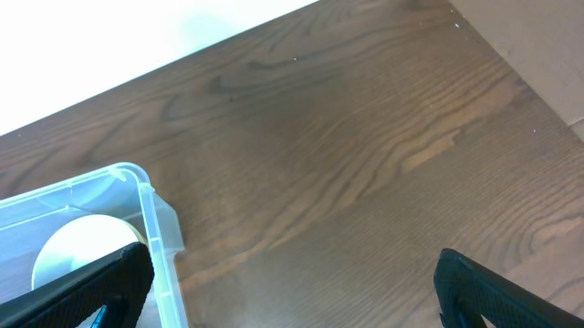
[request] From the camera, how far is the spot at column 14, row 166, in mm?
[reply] Approximately 442 mm.
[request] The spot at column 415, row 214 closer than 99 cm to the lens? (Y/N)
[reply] Y.
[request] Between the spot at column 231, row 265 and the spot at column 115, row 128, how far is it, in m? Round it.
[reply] Approximately 0.28 m.
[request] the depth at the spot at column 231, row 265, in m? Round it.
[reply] Approximately 0.40 m.
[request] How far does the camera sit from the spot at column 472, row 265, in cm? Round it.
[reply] Approximately 8 cm.
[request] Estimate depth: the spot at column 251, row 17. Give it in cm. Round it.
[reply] Approximately 50 cm.
